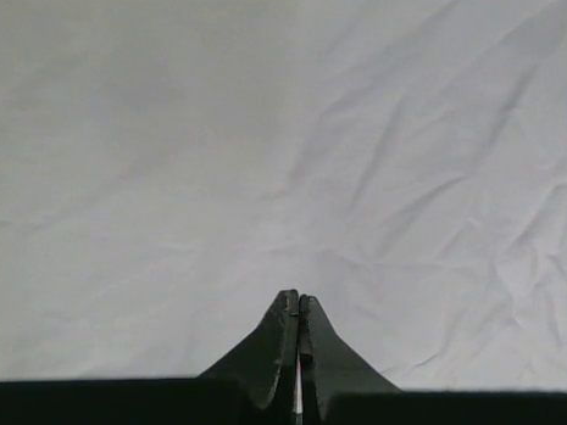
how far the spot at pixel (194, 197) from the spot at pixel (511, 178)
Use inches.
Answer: Measured point to point, the spot at pixel (194, 197) and the spot at pixel (511, 178) are 5.8 inches apart.
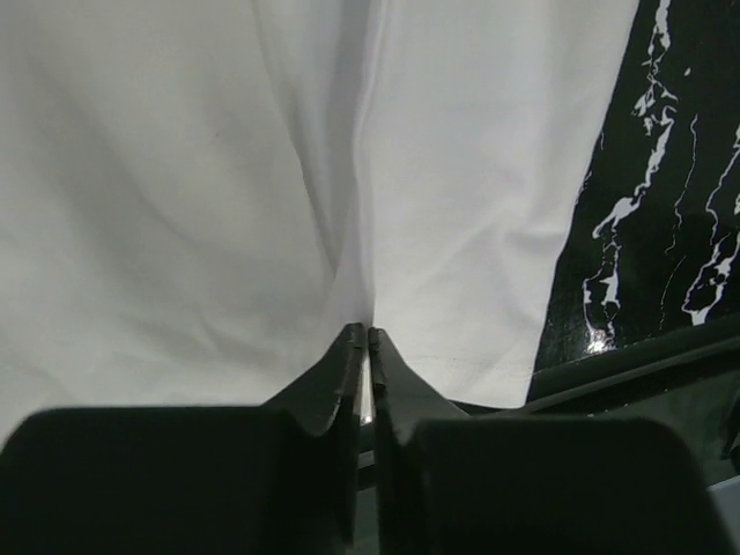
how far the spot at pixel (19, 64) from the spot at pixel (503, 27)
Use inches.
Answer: Measured point to point, the spot at pixel (19, 64) and the spot at pixel (503, 27) are 5.2 inches apart.
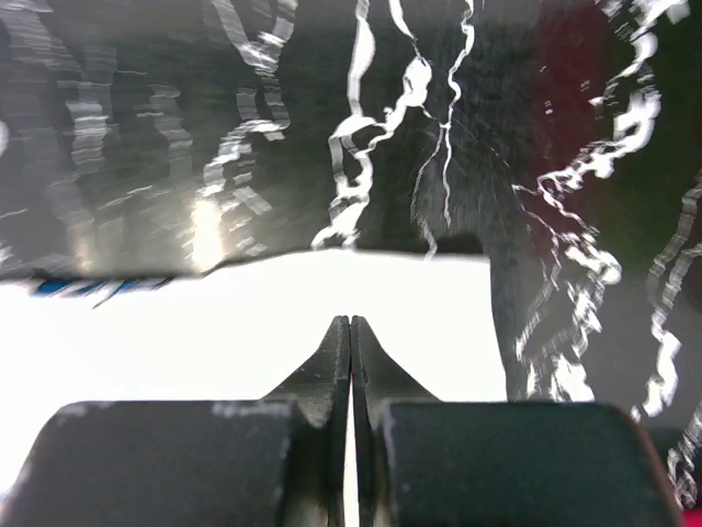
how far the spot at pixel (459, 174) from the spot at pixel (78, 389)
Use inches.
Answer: Measured point to point, the spot at pixel (459, 174) and the spot at pixel (78, 389) are 9.8 inches apart.
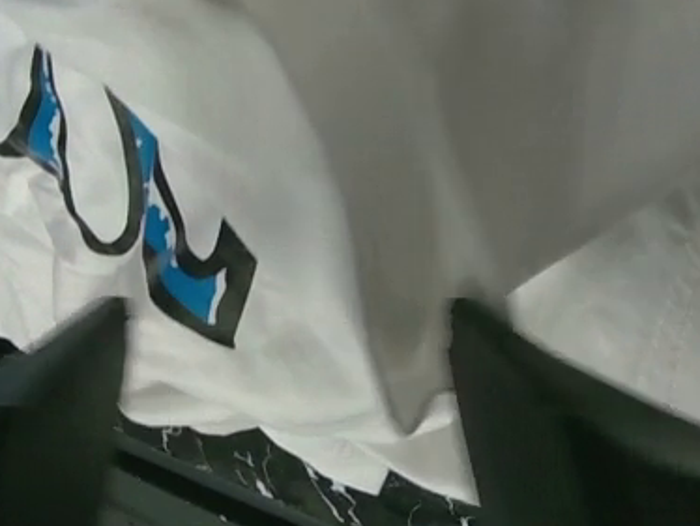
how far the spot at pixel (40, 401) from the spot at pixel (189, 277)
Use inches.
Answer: Measured point to point, the spot at pixel (40, 401) and the spot at pixel (189, 277) are 3.5 inches apart.
